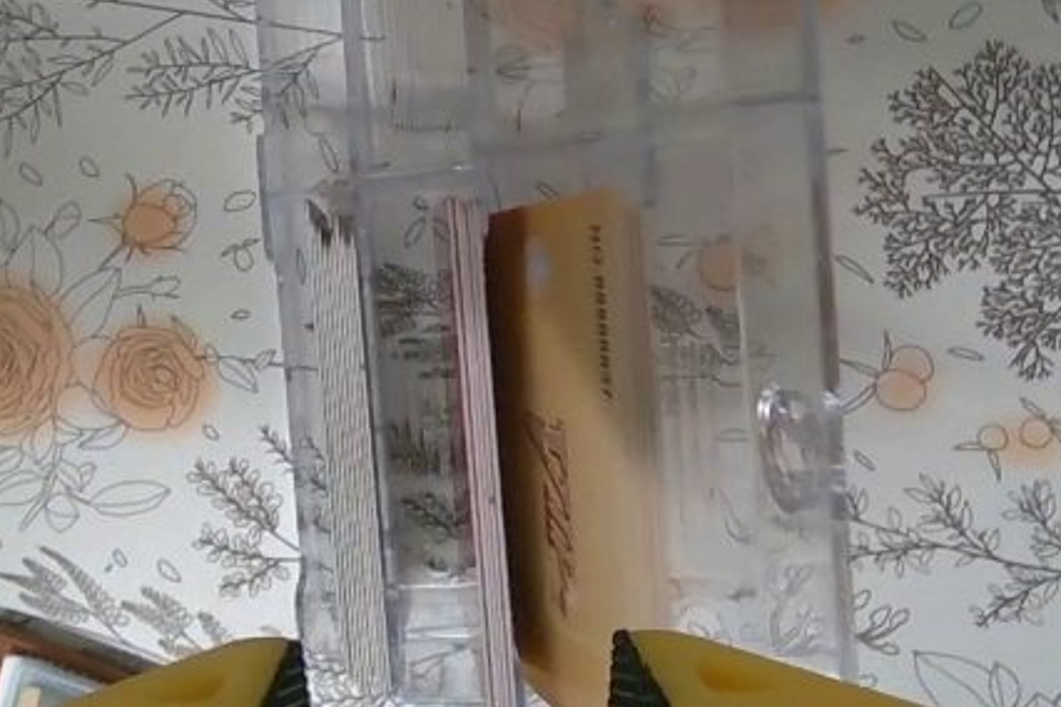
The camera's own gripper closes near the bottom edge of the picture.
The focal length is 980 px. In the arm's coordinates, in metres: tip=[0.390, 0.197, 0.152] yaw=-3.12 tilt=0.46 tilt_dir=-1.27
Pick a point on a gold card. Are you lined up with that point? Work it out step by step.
Gold card: at (566, 260)
Where the gripper would land: (505, 536)
Error right in the image ≈ 0.010 m
Error up in the image ≈ 0.043 m
Image right, in the arm's axes = (cos(yaw), sin(yaw)) = (cos(-3.12), sin(-3.12)) = (-1.000, -0.022)
Image up, in the arm's axes = (-sin(yaw), cos(yaw)) = (0.022, -1.000)
Move = error right × image right + error up × image up = 0.010 × (-1.000, -0.022) + 0.043 × (0.022, -1.000) = (-0.009, -0.043) m
Goal = tip + move = (0.390, 0.197) + (-0.009, -0.043) = (0.381, 0.154) m
Distance to move = √((-0.009)² + (-0.043)²) = 0.044 m
Lined up (within 0.02 m)? 0.044 ≥ 0.02, so no
